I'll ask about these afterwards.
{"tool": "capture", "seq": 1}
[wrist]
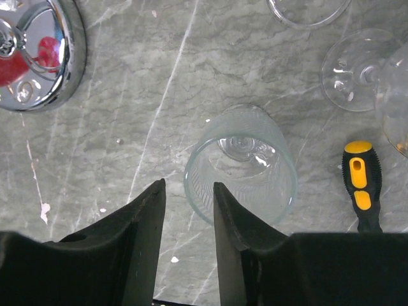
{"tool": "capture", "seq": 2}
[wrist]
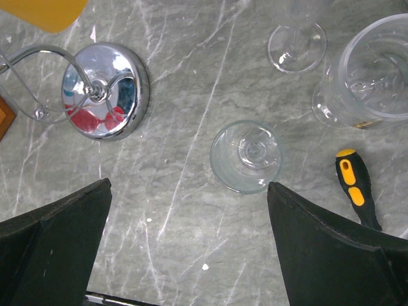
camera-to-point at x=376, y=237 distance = 7.6cm
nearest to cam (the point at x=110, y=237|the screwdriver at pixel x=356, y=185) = the screwdriver at pixel x=356, y=185
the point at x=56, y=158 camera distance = 46.0cm
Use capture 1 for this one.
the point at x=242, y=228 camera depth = 8.3cm
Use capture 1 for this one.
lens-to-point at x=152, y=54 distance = 25.8cm
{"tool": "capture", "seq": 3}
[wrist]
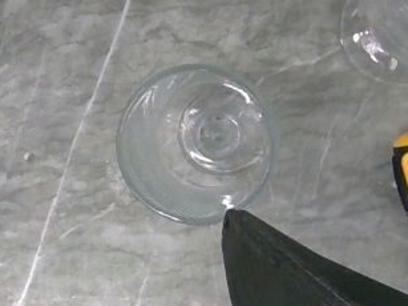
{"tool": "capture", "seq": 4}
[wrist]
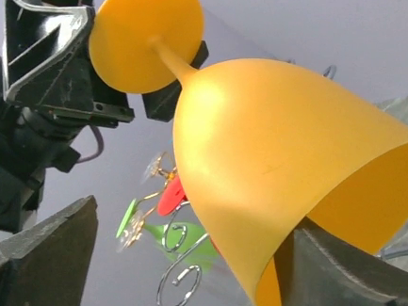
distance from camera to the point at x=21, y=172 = 38.6cm
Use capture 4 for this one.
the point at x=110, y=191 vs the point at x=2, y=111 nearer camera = the point at x=2, y=111
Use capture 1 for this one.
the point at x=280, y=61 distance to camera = 24.3cm
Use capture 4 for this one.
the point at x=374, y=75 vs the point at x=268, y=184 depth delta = 69.2cm
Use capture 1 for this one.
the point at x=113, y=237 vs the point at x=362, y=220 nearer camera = the point at x=113, y=237
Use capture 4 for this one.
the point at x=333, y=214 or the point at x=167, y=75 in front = the point at x=333, y=214
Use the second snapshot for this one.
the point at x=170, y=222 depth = 40.6cm
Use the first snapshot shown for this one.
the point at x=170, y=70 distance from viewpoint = 26.0cm
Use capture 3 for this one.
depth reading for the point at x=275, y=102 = 35.4cm
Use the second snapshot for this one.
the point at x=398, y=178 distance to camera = 31.7cm
